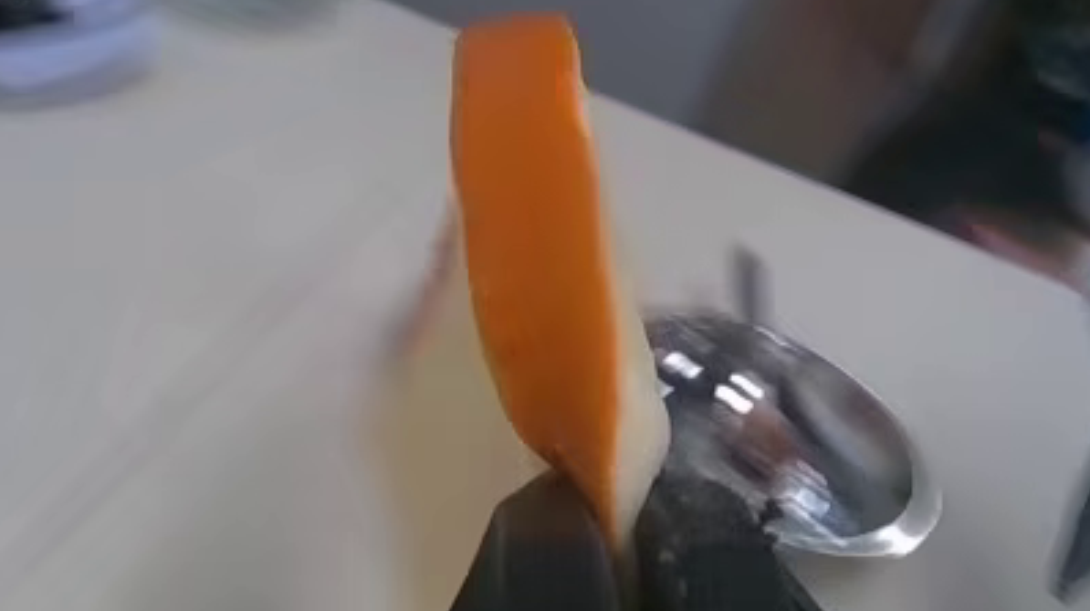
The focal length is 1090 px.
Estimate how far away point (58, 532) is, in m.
0.315
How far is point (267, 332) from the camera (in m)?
0.411
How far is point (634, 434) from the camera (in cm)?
8.8
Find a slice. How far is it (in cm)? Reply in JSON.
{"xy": [543, 267], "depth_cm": 9.3}
